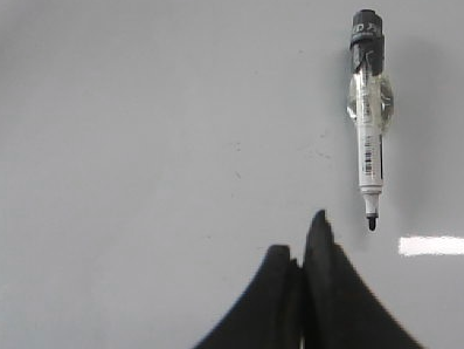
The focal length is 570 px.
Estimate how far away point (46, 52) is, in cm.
40.2
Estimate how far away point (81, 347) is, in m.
0.357
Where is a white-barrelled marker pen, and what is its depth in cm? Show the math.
Pixel: (368, 121)
Endpoints: (370, 9), (370, 230)
Span in the image = 230 − 9 = 221 px
Actual span ≈ 13.1 cm
Distance from the camera = focal length × actual span ÷ span in the image = 570 × 13.1 ÷ 221 = 33.8 cm
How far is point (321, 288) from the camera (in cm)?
10.1
